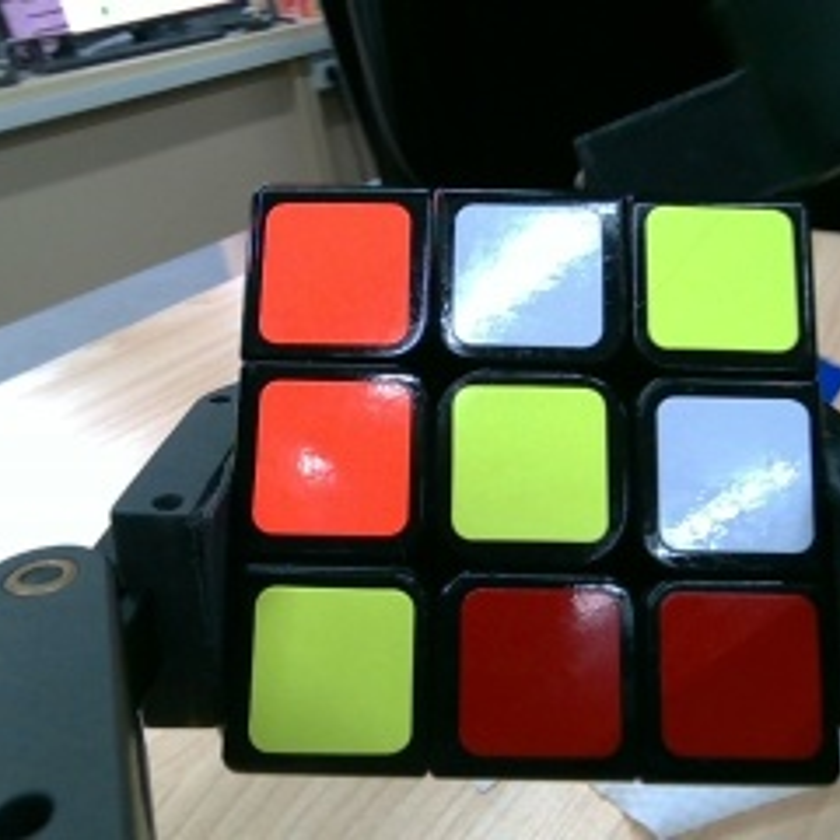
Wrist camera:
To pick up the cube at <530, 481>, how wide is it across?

Just about 2.4 in.

